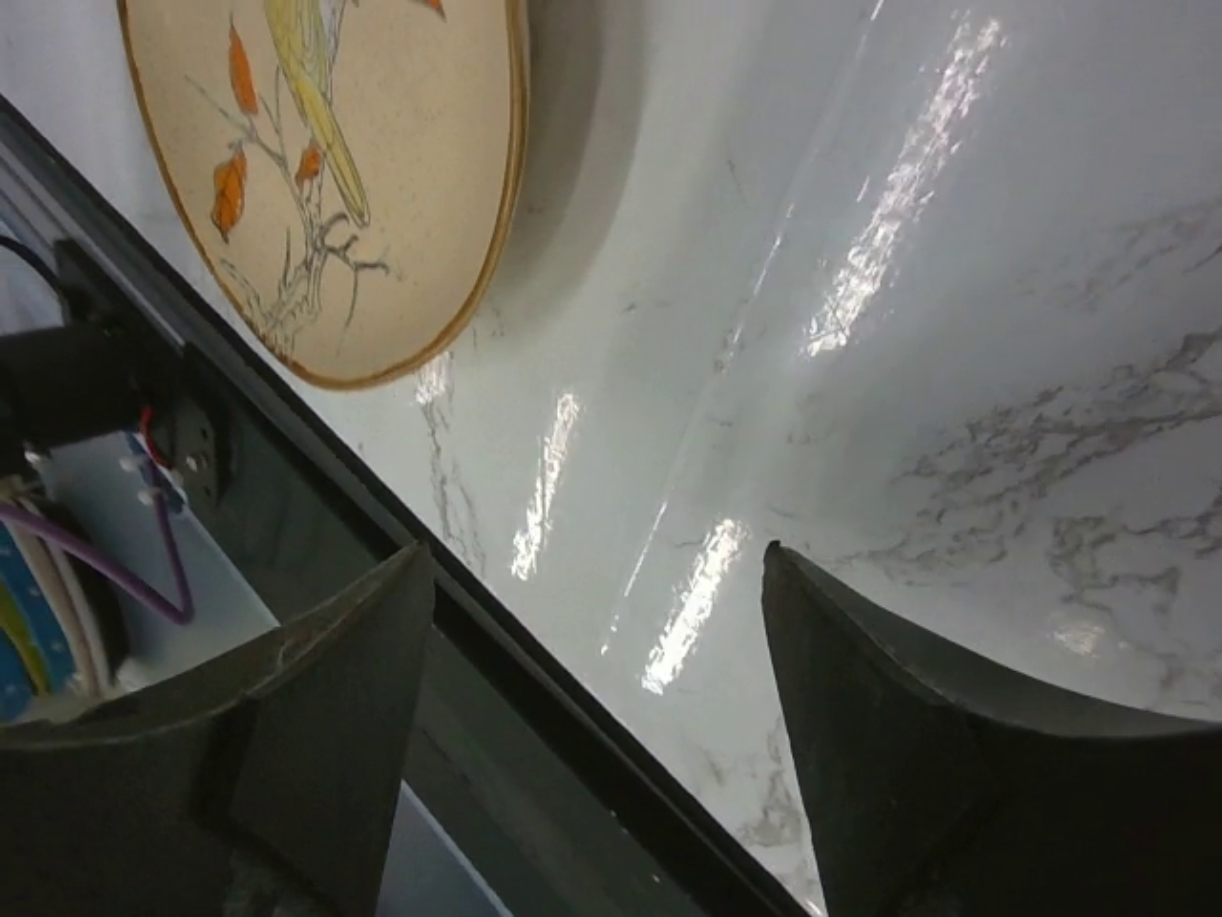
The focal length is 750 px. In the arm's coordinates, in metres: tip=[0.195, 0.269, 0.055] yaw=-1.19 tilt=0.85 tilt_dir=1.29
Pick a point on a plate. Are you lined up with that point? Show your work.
Plate: pixel (337, 138)
Spot straight below the gripper: (723, 494)
Gap right in the image ≈ -0.131 m
Gap up in the image ≈ 0.082 m
Image right, in the arm's axes = (cos(yaw), sin(yaw)) = (cos(-1.19), sin(-1.19)) = (0.372, -0.928)
Image up, in the arm's axes = (-sin(yaw), cos(yaw)) = (0.928, 0.372)
Move = gap right × image right + gap up × image up = -0.131 × (0.372, -0.928) + 0.082 × (0.928, 0.372) = (0.027, 0.152) m
Target = tip + move = (0.195, 0.269) + (0.027, 0.152) = (0.222, 0.421) m
Length of the move = √(0.027² + 0.152²) = 0.154 m
Lined up (within 0.02 m)? 0.154 ≥ 0.02, so no
